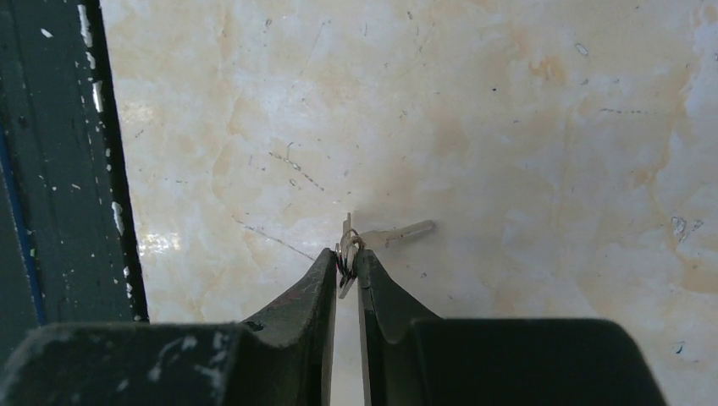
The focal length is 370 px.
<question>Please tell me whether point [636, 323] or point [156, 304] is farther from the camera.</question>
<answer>point [156, 304]</answer>
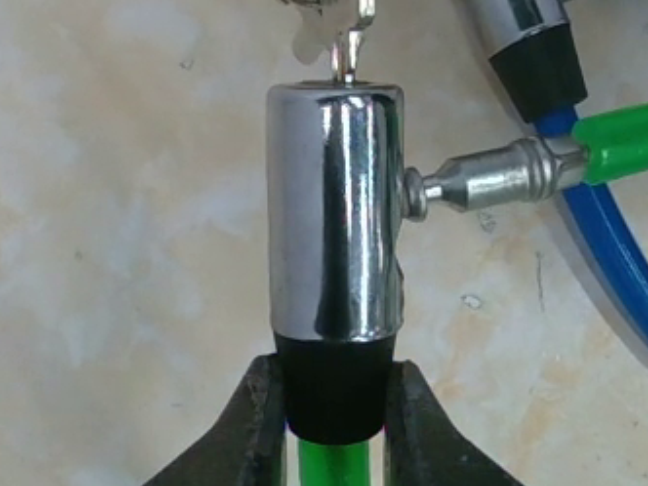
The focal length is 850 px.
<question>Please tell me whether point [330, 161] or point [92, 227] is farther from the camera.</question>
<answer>point [92, 227]</answer>
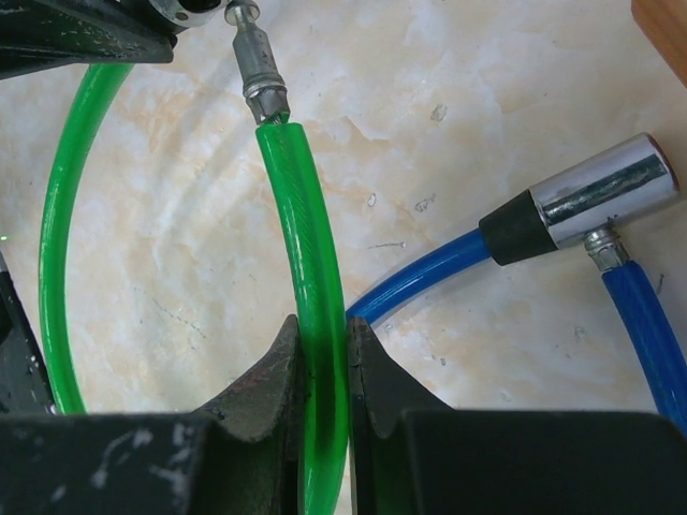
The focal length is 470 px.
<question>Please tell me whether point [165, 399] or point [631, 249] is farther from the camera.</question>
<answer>point [165, 399]</answer>
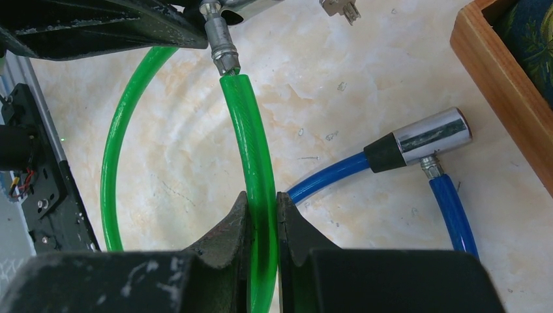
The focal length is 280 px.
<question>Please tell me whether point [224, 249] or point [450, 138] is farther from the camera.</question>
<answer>point [450, 138]</answer>
